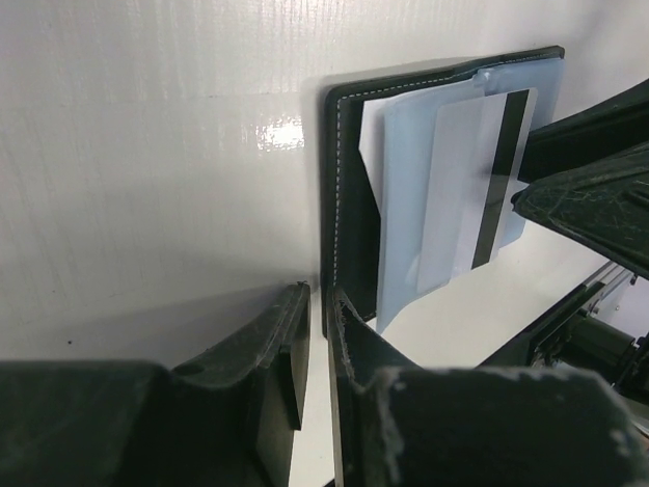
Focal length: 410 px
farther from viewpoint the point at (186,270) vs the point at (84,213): point at (186,270)
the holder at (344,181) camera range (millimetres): 134
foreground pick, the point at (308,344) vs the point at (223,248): point at (223,248)
